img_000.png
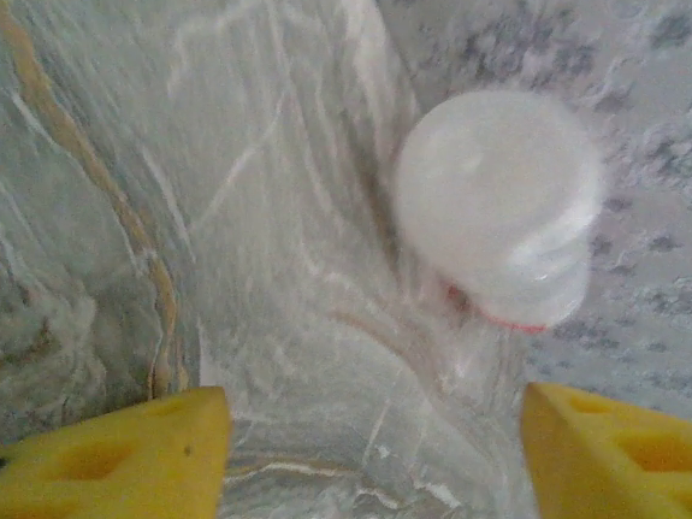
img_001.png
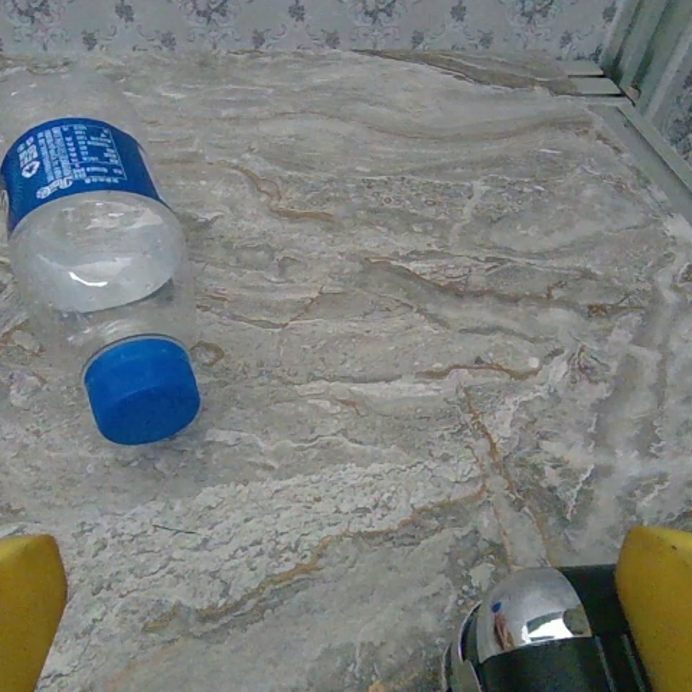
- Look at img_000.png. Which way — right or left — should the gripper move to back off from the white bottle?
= left
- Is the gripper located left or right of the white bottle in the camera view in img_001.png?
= right
